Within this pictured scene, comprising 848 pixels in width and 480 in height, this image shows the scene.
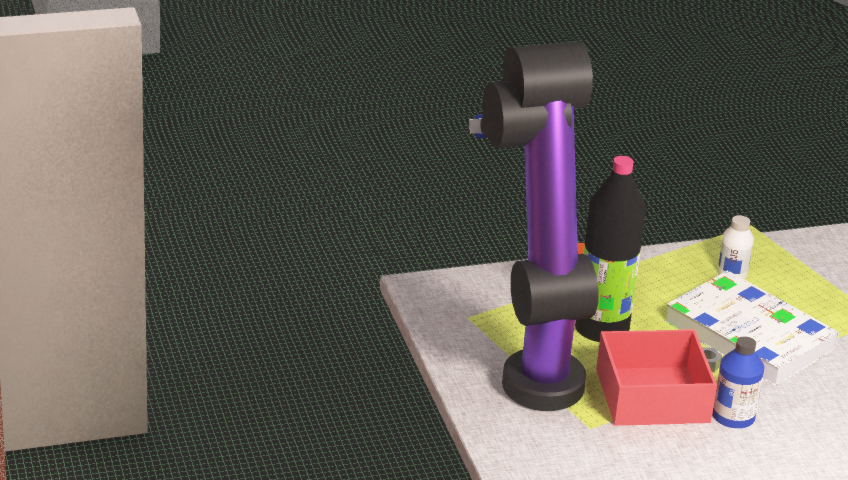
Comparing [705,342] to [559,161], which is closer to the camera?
[559,161]

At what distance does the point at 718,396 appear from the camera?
315.6 centimetres

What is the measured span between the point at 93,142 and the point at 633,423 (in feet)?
4.129

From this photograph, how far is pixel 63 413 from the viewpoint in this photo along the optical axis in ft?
13.709

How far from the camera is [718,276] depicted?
11.326ft

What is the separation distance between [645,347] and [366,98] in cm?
238.6

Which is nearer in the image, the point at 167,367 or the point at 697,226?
the point at 167,367

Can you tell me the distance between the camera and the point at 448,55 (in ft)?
18.896

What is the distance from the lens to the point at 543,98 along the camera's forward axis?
3013mm

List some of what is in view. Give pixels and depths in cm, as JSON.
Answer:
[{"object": "bottle", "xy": [739, 385], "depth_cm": 312.0}]

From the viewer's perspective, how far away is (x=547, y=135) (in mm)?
3034

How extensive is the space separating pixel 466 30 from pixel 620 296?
8.861 feet

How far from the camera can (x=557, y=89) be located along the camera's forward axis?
9.879 ft

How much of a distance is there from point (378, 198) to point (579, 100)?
2.094 metres

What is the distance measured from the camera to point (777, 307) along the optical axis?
11.105 feet

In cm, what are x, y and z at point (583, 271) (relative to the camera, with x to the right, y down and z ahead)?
(23.6, 4.7, 309.2)

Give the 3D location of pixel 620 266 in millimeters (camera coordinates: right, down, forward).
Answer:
(306, 41, 3255)

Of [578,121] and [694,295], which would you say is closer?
[694,295]
